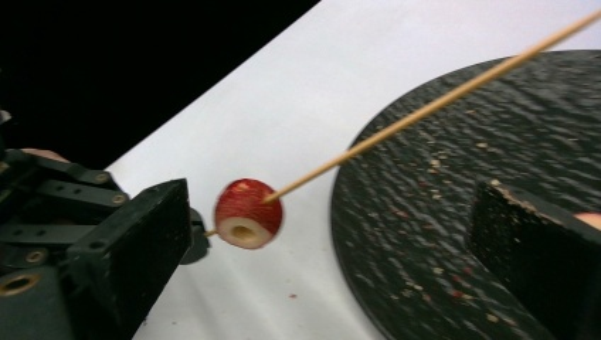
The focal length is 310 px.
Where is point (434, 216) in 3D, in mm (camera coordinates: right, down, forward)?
(76, 26, 173)

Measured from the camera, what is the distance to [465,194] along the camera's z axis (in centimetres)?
17.4

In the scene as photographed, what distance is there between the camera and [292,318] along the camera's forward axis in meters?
0.181

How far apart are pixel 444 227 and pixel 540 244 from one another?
4.03 inches

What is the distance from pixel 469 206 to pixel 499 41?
0.176 metres

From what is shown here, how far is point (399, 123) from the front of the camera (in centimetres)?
21.4

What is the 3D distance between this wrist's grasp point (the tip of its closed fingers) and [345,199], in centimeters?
8.5

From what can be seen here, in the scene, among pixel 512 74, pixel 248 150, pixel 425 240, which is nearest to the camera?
pixel 425 240

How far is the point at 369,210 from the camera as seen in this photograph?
18.7 cm

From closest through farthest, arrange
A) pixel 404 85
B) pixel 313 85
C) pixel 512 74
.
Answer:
1. pixel 512 74
2. pixel 404 85
3. pixel 313 85

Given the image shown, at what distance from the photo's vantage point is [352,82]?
12.41 inches

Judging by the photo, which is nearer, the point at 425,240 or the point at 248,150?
the point at 425,240

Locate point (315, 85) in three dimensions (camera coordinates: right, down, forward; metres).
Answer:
(0.017, -0.093, 0.341)

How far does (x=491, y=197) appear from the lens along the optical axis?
0.083 m

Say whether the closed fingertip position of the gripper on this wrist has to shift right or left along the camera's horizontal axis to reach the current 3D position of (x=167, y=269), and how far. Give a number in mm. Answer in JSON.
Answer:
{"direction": "left", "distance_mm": 44}

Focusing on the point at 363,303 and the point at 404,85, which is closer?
the point at 363,303

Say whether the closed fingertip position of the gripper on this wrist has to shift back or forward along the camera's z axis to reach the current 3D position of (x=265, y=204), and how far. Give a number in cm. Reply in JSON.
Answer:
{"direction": "forward", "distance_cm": 2.2}

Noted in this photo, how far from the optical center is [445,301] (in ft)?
0.463

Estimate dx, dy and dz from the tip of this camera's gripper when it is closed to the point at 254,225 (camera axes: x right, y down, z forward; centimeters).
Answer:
(-2.9, 1.8, 2.2)

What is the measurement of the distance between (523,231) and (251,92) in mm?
362

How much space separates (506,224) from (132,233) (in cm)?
9.0

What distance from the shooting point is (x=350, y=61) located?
1.128 ft

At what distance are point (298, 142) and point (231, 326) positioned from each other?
0.532ft

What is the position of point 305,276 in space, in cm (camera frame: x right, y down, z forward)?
(0.4, 6.8, 19.5)

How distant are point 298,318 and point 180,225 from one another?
0.394ft

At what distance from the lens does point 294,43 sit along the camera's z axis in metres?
0.443

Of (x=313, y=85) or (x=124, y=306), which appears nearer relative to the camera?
(x=124, y=306)
